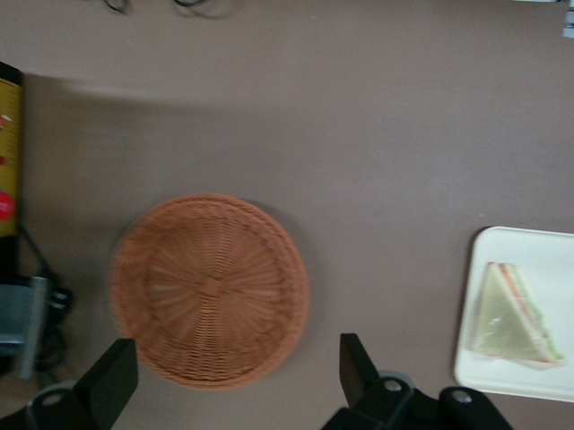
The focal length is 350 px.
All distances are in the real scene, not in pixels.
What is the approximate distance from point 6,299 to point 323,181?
49.9 centimetres

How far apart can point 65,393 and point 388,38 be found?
0.57 m

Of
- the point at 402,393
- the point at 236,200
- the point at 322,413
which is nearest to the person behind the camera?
the point at 402,393

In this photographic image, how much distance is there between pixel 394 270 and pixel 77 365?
54.6 cm

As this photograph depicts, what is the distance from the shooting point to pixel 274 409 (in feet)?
1.88

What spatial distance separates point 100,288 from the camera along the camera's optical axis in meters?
0.57

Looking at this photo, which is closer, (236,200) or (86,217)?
(236,200)

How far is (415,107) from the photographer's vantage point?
1.732 ft

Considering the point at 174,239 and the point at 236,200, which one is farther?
the point at 174,239

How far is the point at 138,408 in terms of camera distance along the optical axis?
0.58 m

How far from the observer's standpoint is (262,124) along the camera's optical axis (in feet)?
1.76

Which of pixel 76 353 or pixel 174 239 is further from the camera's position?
pixel 76 353

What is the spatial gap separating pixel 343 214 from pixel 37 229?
496 mm

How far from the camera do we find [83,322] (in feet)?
1.88

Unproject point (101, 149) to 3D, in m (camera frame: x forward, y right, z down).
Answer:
(0.550, -0.299, -0.112)

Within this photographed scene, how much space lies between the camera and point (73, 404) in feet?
0.32

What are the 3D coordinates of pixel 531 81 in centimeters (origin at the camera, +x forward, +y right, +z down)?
(51.9, 36.3, -20.8)

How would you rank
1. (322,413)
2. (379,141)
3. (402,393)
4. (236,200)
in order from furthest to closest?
(322,413)
(379,141)
(236,200)
(402,393)

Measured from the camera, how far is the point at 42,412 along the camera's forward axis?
9.4cm

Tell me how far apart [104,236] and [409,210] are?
0.49 metres

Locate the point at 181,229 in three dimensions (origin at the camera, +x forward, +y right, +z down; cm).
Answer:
(53.9, -16.7, 1.6)

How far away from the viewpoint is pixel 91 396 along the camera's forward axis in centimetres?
10.9

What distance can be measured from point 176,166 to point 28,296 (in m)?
0.29
